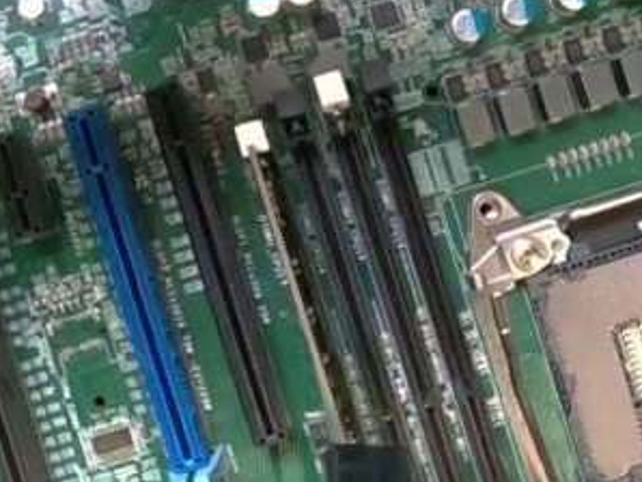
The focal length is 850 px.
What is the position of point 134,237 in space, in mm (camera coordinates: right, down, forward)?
(-44, -1, 201)

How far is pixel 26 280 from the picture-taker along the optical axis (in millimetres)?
213

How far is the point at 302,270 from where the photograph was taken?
21.2cm

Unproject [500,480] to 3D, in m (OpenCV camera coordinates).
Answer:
(0.044, 0.059, 0.216)

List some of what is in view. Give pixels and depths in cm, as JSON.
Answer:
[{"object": "ram", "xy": [289, 276], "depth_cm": 20.9}]

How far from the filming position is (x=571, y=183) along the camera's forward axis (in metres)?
0.212

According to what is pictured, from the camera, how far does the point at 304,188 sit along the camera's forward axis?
0.206 meters

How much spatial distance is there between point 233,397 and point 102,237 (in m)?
0.052

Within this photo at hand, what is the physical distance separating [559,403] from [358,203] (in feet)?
0.232

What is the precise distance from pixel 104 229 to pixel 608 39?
13.2 centimetres

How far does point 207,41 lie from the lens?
8.19 inches

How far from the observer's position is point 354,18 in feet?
0.681

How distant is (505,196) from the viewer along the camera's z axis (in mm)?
212

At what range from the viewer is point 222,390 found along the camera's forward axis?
0.708 feet

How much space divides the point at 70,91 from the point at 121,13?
0.077 feet
